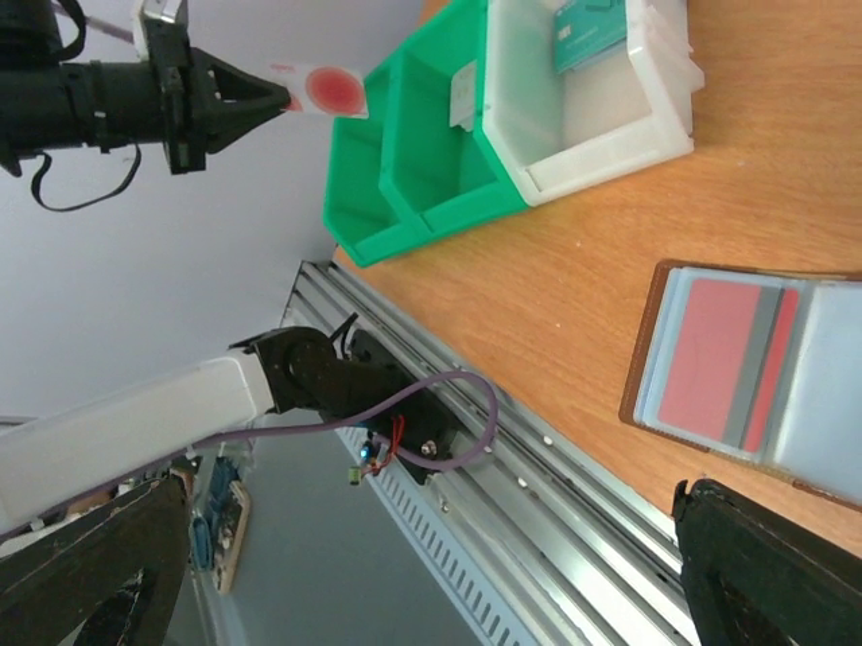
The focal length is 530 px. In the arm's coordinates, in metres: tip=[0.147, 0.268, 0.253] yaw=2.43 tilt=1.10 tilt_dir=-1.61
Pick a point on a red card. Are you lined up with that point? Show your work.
Red card: pixel (714, 343)
Going straight down, the gripper lands at: (836, 502)
Gap right in the image ≈ -0.039 m
Gap up in the image ≈ 0.082 m
Image right, in the arm's axes = (cos(yaw), sin(yaw)) = (cos(2.43), sin(2.43)) = (-0.757, 0.653)
Image up, in the arm's axes = (-sin(yaw), cos(yaw)) = (-0.653, -0.757)
Move = gap right · image right + gap up · image up = -0.039 · (-0.757, 0.653) + 0.082 · (-0.653, -0.757) = (-0.024, -0.088) m
Target = tip + move = (0.147, 0.268) + (-0.024, -0.088) = (0.123, 0.180) m
Distance to move = √((-0.024)² + (-0.088)²) = 0.091 m
Lined up (within 0.02 m)? 0.091 ≥ 0.02, so no
